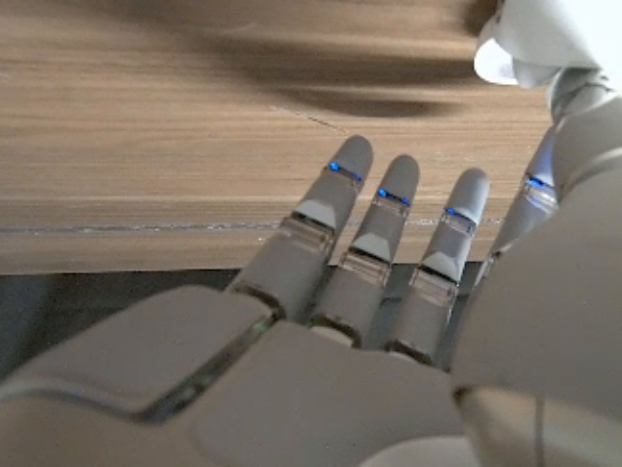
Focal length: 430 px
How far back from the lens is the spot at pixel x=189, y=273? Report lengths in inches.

27.3

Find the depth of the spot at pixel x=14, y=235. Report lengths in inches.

17.2

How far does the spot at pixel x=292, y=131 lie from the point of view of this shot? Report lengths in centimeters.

21.8

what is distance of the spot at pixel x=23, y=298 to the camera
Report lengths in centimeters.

72.3

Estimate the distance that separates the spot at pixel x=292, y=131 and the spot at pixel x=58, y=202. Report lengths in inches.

7.9

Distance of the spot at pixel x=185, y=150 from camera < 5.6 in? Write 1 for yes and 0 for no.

0

